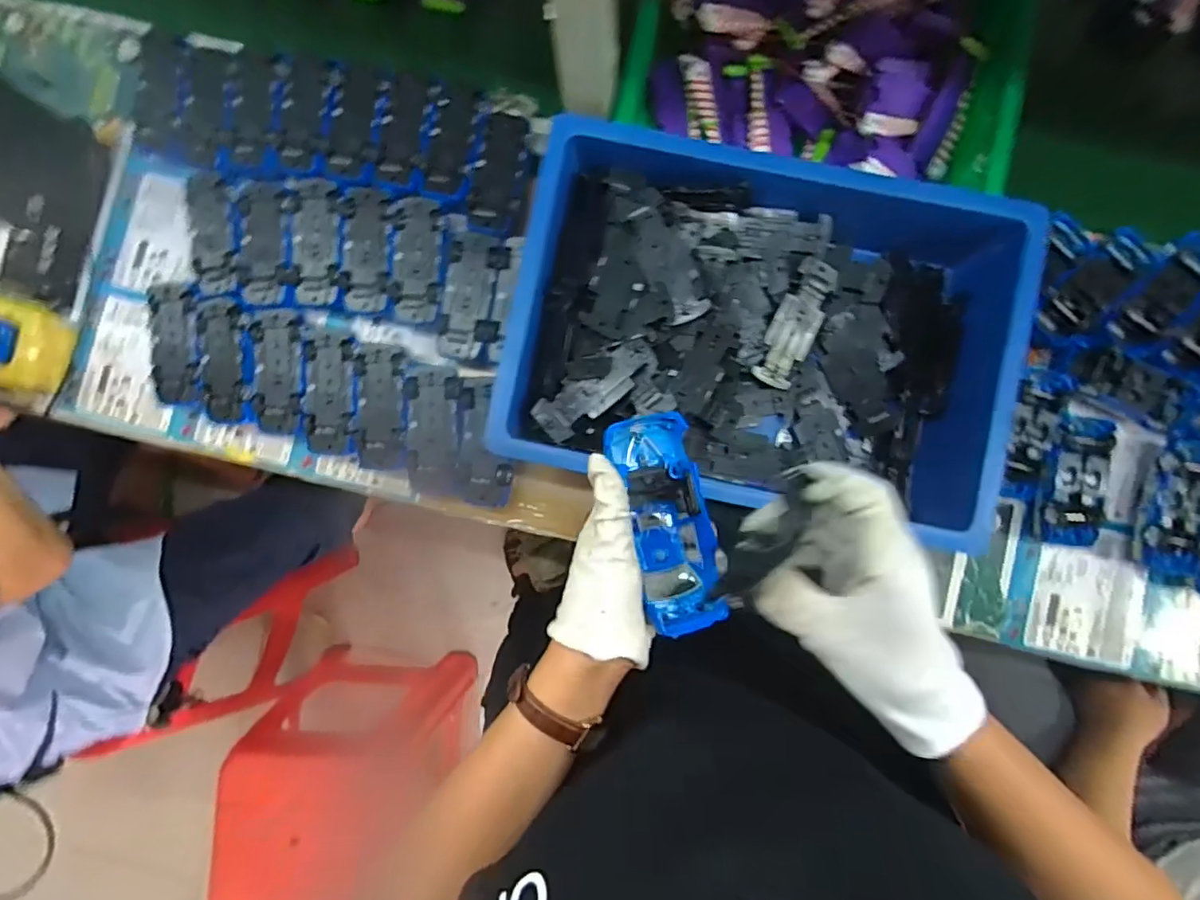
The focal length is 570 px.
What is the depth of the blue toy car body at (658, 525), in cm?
36.3
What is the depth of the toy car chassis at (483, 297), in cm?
57.9
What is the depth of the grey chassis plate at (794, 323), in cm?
56.0
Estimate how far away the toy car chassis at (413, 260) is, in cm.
58.2
